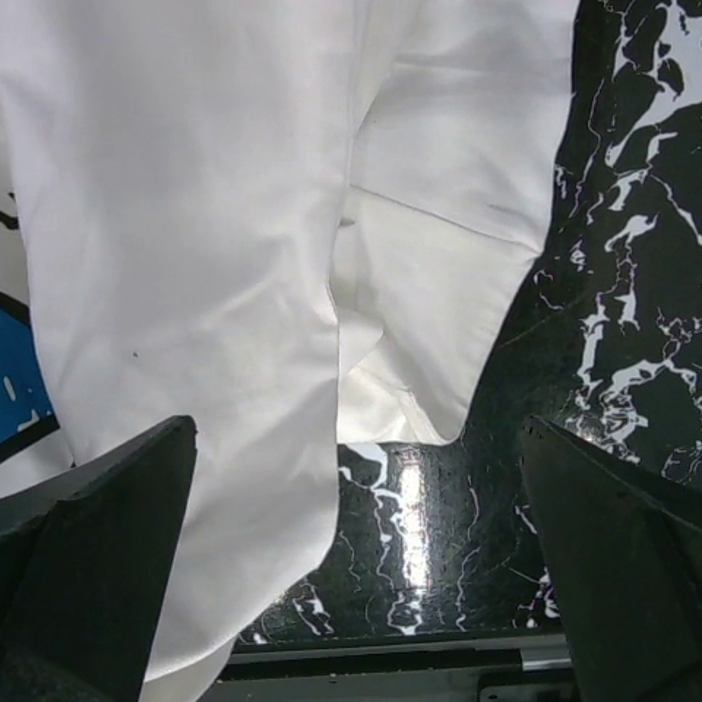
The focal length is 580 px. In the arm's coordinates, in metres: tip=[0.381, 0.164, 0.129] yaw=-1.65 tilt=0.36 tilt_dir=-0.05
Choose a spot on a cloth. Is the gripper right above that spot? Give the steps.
Cloth: at (107, 145)
Spot straight below the gripper: (360, 270)
Offset right in the picture ≈ -0.080 m
Offset up in the picture ≈ 0.061 m
Picture right, in the arm's axes = (cos(yaw), sin(yaw)) = (cos(-1.65), sin(-1.65)) = (-0.079, -0.997)
Picture up, in the arm's axes = (-sin(yaw), cos(yaw)) = (0.997, -0.079)
Move = offset right × picture right + offset up × picture up = -0.080 × (-0.079, -0.997) + 0.061 × (0.997, -0.079) = (0.067, 0.075) m
New position = tip + move = (0.381, 0.164) + (0.067, 0.075) = (0.448, 0.239) m
Length of the move = √(0.067² + 0.075²) = 0.101 m
Lined up (within 0.02 m)? 0.101 ≥ 0.02, so no
